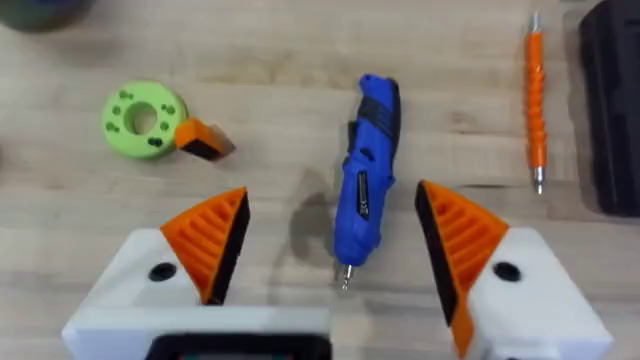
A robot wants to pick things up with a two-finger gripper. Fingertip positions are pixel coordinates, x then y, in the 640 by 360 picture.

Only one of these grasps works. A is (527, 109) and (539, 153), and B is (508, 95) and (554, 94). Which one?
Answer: B

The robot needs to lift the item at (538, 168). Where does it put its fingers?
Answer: [[516, 101], [546, 102]]

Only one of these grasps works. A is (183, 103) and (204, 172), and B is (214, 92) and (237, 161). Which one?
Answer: A

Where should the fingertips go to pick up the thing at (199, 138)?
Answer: [[172, 144], [213, 125]]

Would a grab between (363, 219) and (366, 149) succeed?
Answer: No

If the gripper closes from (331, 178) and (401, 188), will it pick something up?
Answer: Yes

